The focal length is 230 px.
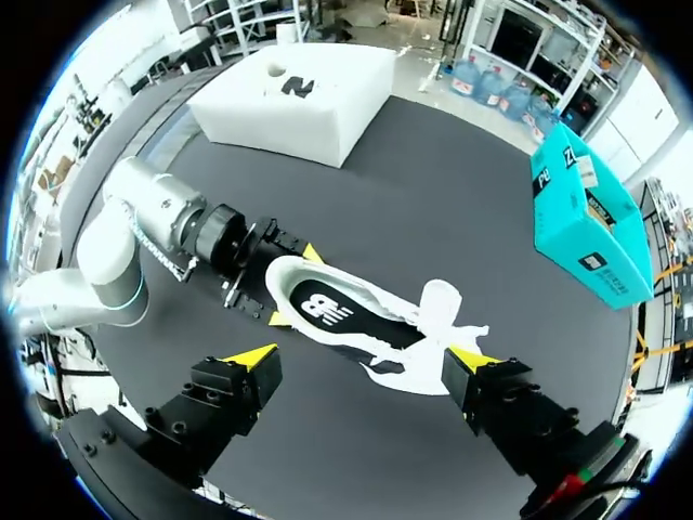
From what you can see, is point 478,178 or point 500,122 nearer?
point 478,178

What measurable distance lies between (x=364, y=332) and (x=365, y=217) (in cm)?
18.2

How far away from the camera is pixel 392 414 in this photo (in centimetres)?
27.5

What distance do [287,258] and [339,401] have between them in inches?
8.29

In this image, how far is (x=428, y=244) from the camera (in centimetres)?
35.0

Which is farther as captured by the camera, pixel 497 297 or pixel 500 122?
pixel 500 122

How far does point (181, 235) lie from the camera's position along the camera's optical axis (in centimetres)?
21.8

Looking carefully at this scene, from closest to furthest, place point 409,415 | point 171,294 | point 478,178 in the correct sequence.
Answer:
point 409,415
point 171,294
point 478,178

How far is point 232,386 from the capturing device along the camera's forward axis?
62mm

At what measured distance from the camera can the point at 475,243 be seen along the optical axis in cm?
35.4

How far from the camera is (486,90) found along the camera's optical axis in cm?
146.8

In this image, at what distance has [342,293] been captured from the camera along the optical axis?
284mm

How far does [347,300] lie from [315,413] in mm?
175

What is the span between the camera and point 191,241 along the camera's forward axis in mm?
212

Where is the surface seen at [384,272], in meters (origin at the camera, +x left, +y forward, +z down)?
(-0.033, 0.335, 0.009)

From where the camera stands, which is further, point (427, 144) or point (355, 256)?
point (427, 144)

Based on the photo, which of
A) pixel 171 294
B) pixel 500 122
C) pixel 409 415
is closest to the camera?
pixel 409 415

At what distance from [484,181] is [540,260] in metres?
0.198

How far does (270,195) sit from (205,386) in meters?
0.369

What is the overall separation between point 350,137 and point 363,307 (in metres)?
0.292

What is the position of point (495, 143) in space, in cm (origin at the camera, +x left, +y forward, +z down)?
(-33.1, 43.7, -30.7)

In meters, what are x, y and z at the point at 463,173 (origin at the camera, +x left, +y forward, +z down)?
(-0.202, 0.397, -0.186)

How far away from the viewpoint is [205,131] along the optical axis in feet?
1.244
